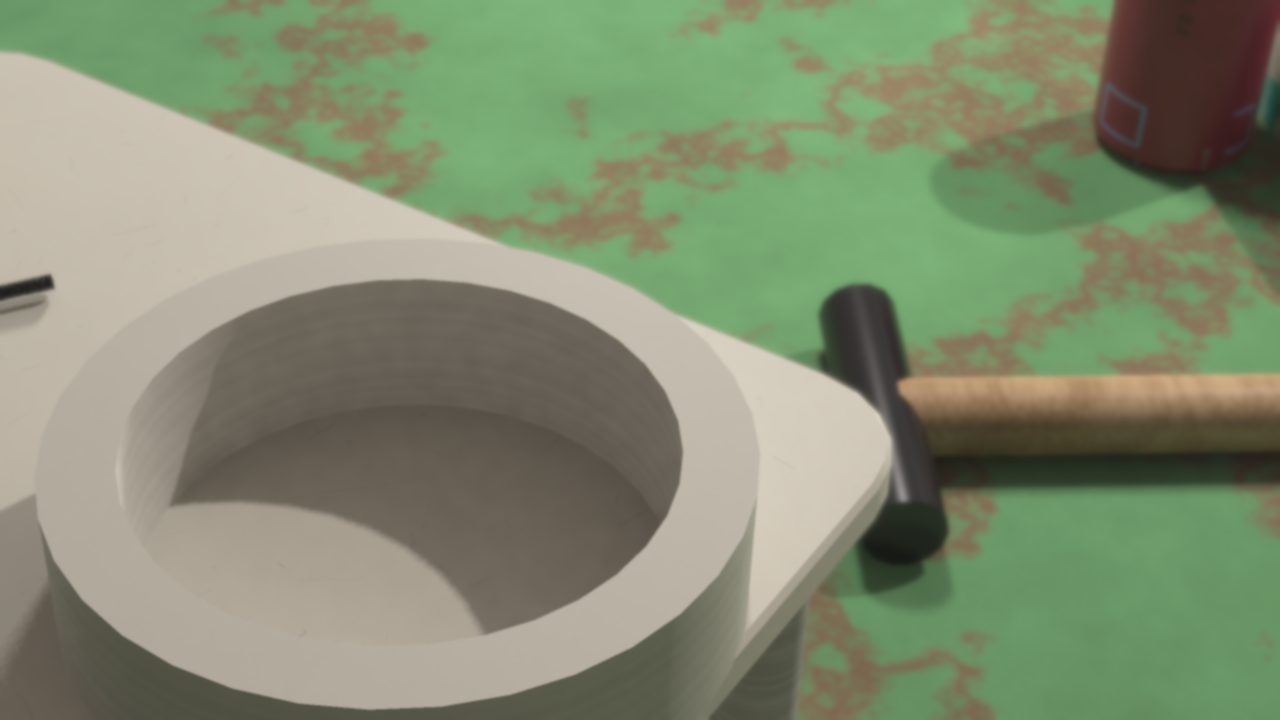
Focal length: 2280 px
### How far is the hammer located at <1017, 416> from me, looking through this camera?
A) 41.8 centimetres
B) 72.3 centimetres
B

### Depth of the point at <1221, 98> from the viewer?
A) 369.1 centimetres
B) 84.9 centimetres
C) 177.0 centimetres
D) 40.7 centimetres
B

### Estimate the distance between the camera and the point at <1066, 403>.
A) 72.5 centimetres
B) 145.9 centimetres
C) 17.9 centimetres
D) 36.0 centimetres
A

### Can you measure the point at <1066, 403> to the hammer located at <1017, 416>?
1.6 centimetres

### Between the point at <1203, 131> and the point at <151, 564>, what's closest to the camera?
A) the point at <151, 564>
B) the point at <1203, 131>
A

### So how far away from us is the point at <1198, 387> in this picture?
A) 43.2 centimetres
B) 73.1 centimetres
B

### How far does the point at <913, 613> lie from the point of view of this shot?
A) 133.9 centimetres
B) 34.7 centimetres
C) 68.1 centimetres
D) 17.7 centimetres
C

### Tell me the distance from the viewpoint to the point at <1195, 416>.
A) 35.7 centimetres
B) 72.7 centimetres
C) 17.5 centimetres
B

